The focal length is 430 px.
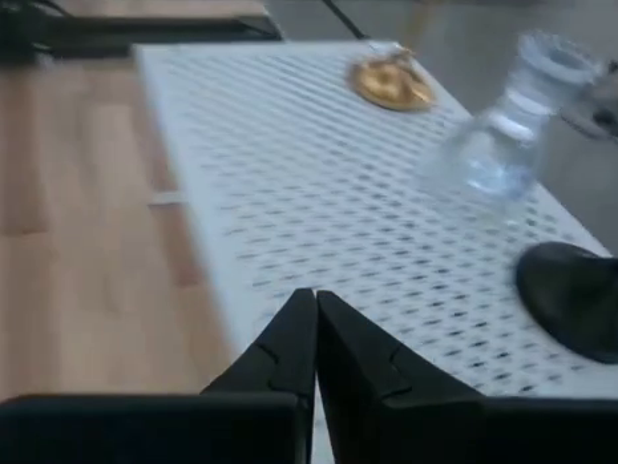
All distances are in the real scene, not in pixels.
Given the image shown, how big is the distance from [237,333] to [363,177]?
12.2 centimetres

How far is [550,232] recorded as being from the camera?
265 millimetres

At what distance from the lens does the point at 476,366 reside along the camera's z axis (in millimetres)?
194

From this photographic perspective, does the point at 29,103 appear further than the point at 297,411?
Yes

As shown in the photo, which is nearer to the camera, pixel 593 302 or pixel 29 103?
pixel 593 302

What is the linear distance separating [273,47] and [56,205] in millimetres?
240

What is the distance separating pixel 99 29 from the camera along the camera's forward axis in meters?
0.555

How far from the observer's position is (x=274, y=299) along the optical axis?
0.190 m

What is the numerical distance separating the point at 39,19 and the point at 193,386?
1.650 feet

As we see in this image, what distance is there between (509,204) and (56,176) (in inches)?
15.34

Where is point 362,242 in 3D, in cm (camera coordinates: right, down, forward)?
(2.7, 0.5, 22.4)

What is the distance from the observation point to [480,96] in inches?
94.76

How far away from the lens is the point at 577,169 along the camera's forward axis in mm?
2144

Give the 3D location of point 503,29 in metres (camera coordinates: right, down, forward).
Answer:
(1.350, -1.415, 3.132)

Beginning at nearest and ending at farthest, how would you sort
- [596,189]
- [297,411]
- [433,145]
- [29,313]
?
[297,411]
[433,145]
[29,313]
[596,189]

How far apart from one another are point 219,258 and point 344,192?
0.274 feet

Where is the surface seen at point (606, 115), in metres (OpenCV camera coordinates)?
(1.661, -0.656, 2.549)

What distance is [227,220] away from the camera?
21.4cm

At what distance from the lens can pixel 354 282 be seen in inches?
8.17

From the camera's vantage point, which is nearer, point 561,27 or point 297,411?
point 297,411

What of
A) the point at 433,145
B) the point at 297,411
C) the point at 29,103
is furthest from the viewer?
the point at 29,103

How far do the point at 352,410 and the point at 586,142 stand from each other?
2.719m

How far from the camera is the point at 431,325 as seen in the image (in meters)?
0.202
